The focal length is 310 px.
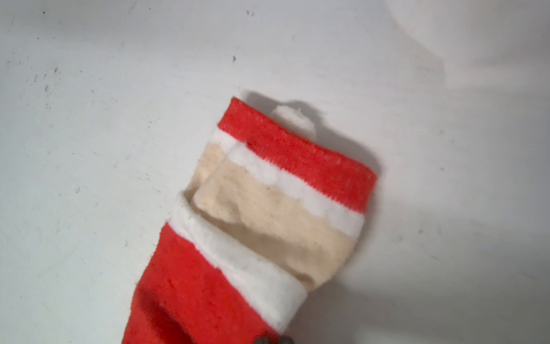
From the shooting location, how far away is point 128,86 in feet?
0.58

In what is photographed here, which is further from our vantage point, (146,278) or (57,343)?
(57,343)

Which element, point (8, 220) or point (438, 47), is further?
point (8, 220)

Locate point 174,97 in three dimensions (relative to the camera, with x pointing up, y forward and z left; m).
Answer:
(0.036, 0.157, 0.052)

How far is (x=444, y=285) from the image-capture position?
0.301 feet

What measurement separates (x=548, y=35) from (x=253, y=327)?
0.357 feet

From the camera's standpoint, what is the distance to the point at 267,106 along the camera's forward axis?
0.13 meters

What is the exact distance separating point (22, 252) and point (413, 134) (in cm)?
24.4

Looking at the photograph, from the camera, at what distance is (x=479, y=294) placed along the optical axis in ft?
0.29

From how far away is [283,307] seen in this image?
0.319ft

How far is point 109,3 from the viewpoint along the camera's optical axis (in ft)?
0.67

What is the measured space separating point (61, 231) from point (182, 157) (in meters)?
0.10

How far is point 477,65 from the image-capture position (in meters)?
0.09

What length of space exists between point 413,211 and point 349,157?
27 millimetres

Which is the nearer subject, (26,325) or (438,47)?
(438,47)

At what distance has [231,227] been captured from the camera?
0.378 ft

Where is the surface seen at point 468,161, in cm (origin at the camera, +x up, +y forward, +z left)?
(0.3, 9.4, -5.8)

